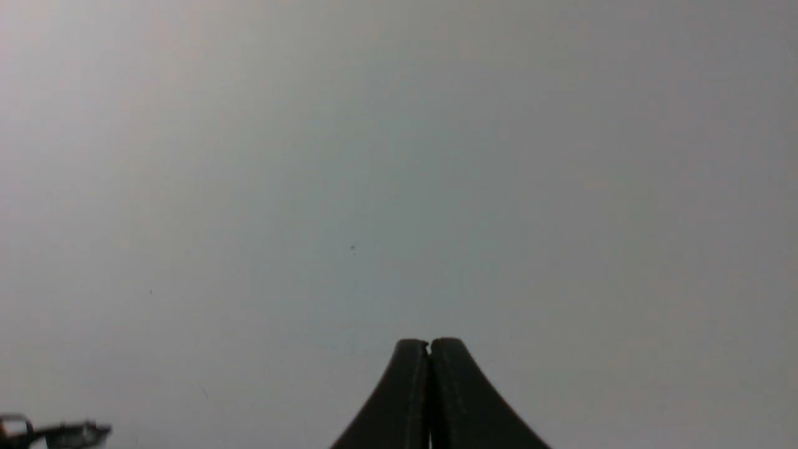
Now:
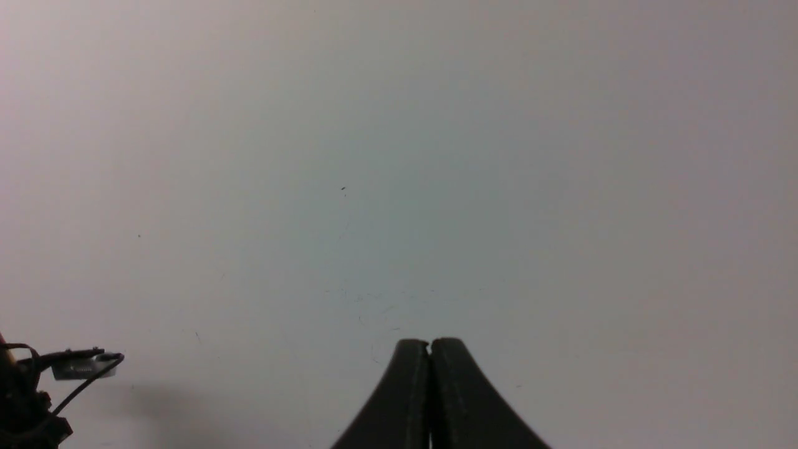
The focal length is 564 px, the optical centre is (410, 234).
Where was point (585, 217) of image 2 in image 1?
[593, 286]
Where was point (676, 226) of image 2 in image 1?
[683, 295]
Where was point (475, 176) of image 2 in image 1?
[485, 243]
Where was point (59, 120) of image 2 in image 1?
[85, 186]
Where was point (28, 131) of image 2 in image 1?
[55, 196]
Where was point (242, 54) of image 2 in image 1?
[263, 126]
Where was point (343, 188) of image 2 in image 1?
[355, 254]
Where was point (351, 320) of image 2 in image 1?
[361, 385]
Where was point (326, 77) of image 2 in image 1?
[342, 148]
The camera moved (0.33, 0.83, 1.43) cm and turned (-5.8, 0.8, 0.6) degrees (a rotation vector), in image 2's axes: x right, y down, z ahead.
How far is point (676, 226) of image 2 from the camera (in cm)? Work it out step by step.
Match in image 1: (683, 295)
Lens distortion: small
Corrected for the turn = (683, 295) rotated by (5.8, -0.8, -0.6) degrees = (672, 235)
Shift in y = 235 − 226 = 9 px, too small to triangulate
Estimated depth ≈ 50.9 cm
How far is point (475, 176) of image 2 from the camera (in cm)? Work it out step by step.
Match in image 1: (485, 243)
Lens distortion: small
Corrected for the turn = (485, 243) rotated by (5.8, -0.8, -0.6) degrees = (477, 185)
Shift in y = 185 − 176 = 9 px, too small to triangulate
Estimated depth ≈ 54.1 cm
